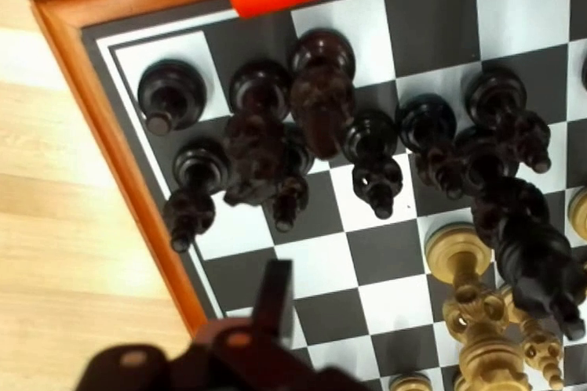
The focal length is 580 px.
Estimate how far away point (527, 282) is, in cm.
19.8
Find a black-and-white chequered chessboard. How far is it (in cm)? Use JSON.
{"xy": [490, 3], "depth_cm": 24.6}
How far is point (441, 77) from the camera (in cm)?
26.4
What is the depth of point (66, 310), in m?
0.357
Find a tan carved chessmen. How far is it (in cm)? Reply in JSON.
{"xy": [490, 357], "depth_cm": 24.2}
